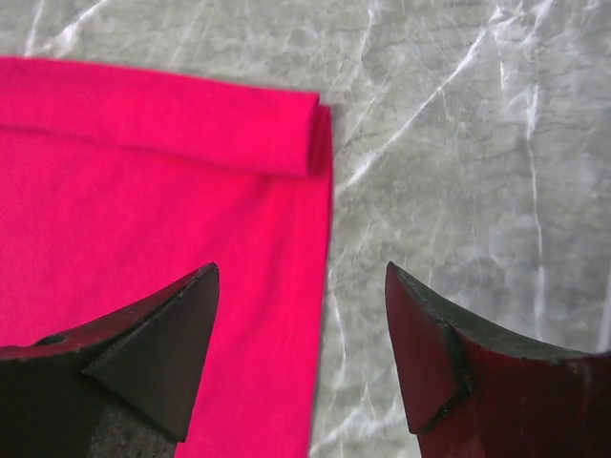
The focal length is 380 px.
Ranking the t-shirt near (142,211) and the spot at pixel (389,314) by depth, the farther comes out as the t-shirt near (142,211).
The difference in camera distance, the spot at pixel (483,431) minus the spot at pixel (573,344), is -164 mm.
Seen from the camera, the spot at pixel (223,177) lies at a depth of 246 mm.
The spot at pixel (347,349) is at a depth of 246 mm.
